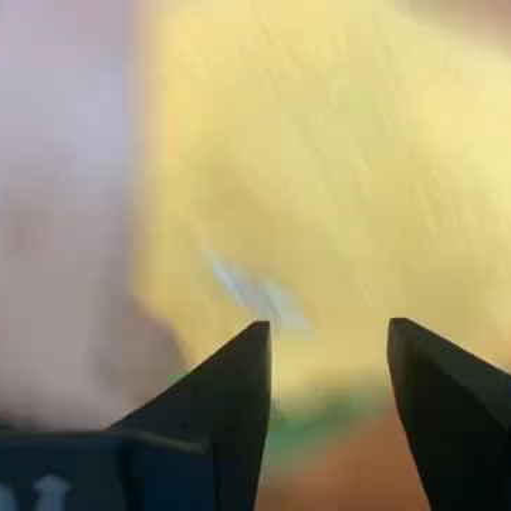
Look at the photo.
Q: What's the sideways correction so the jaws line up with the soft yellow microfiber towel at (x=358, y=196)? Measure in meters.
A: right: 0.024
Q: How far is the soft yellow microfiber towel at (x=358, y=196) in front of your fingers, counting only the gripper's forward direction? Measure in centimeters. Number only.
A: 11.7
